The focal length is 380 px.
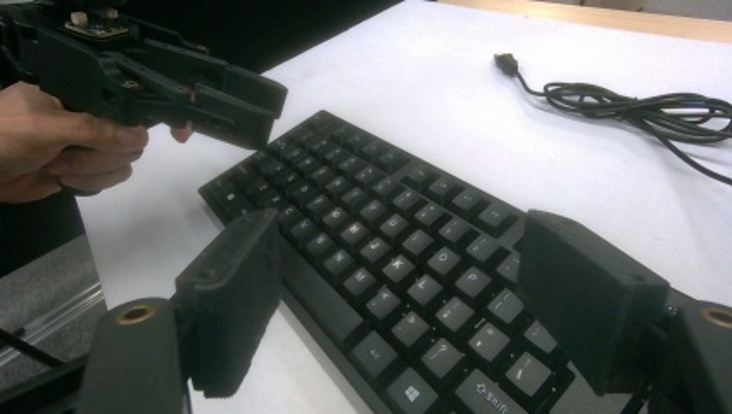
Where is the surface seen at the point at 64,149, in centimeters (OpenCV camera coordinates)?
(-18.1, -3.5, 22.4)

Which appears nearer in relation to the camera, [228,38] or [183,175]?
[183,175]

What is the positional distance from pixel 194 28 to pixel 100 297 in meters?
1.020

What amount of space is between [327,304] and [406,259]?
4.7 cm

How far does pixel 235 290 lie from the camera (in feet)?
0.238

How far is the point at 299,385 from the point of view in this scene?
185 millimetres

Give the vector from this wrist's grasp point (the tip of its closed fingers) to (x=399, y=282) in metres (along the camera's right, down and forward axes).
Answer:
(0.009, 0.032, 0.078)

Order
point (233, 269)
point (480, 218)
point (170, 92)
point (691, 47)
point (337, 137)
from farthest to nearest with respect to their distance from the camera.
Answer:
point (691, 47) > point (337, 137) > point (480, 218) > point (170, 92) > point (233, 269)

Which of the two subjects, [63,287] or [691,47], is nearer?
[691,47]

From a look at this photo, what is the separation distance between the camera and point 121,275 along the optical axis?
0.870 ft

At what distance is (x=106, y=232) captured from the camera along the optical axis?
0.996ft

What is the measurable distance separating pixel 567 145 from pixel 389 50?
0.827ft

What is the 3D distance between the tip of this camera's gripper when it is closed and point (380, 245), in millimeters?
98

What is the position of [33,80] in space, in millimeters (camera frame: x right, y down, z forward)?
(-170, -65, 191)

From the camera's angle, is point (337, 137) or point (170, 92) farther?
point (337, 137)

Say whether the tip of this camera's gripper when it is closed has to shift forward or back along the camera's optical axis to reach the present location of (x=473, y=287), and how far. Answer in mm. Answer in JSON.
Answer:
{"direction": "forward", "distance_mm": 66}

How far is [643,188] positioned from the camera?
0.225m

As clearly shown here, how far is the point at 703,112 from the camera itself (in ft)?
0.792

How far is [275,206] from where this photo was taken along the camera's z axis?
254 mm

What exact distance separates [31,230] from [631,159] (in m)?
1.504

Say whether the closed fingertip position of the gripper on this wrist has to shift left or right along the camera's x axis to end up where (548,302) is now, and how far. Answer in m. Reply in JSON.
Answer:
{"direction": "right", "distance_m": 0.035}

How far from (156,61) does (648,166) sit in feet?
1.027

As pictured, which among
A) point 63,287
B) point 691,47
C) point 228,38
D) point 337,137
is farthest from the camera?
point 63,287

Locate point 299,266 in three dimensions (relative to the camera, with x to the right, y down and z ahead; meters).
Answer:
(-0.038, 0.034, 0.215)

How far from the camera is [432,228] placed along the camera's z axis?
212mm

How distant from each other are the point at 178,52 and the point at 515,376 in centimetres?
24.9

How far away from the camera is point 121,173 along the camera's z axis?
25.3cm
